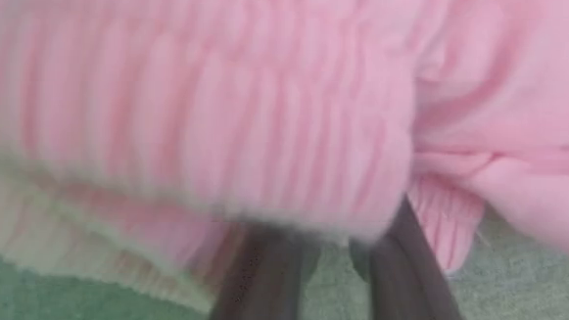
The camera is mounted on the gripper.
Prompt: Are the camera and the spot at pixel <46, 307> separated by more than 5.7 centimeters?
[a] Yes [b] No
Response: [a]

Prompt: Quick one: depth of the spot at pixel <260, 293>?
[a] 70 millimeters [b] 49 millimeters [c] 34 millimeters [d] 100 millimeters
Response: [a]

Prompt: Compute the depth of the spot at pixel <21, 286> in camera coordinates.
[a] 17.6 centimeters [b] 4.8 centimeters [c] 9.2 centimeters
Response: [c]

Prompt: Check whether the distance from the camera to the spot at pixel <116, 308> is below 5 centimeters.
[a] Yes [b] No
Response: [b]

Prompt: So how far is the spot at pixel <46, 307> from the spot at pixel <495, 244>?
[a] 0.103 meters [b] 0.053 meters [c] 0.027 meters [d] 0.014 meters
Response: [a]

